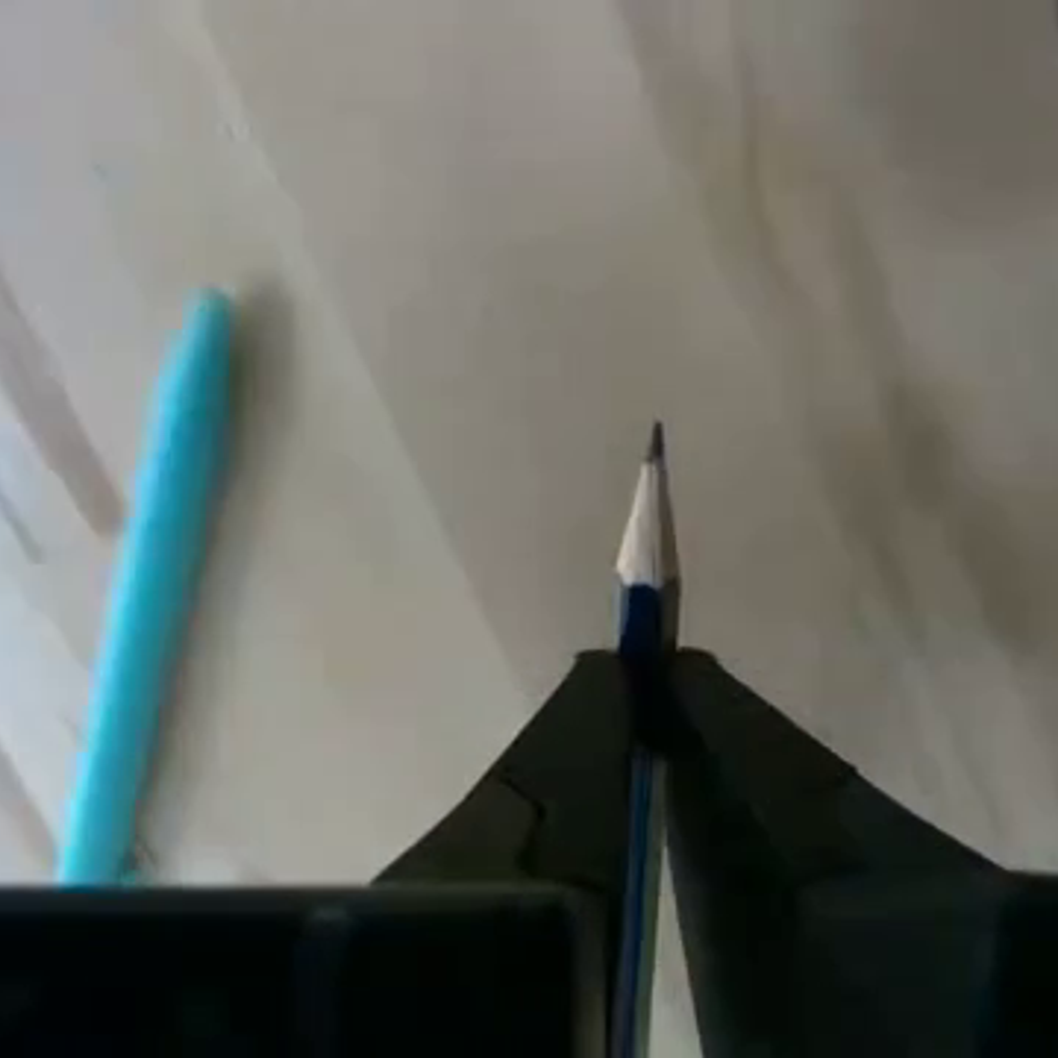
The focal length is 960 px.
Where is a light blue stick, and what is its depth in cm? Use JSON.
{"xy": [163, 542], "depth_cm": 13.2}
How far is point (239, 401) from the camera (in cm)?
12.9
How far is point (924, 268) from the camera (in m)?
0.106
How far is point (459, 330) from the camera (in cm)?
12.0
